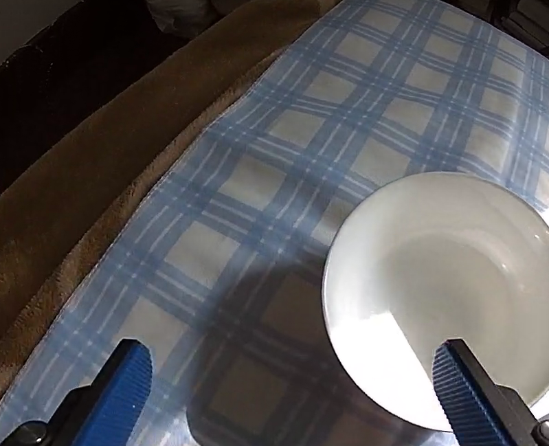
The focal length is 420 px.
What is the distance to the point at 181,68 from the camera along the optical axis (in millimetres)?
343

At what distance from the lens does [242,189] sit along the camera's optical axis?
23.7 centimetres

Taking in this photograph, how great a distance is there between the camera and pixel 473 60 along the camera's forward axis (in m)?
0.30

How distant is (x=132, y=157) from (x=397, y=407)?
25.6 centimetres

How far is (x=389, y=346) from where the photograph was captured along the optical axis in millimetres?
193

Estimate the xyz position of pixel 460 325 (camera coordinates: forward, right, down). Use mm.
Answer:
(196, 93, 52)

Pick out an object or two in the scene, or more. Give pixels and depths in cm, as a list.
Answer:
- tan fleecy blanket (38, 225): 29.8 cm

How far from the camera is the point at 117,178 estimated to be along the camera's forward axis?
303mm

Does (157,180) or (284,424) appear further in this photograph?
(157,180)

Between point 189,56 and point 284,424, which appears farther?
point 189,56

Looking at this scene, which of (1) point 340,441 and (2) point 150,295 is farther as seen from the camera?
(2) point 150,295

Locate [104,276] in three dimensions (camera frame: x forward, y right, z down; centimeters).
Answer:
(21.0, -9.0, 2.8)

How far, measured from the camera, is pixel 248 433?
176 mm

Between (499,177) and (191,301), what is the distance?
0.20m

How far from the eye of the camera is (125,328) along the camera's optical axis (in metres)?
0.20

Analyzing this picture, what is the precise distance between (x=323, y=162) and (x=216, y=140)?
0.07 meters

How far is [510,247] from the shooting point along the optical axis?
179 mm

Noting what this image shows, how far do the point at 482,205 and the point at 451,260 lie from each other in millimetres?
36
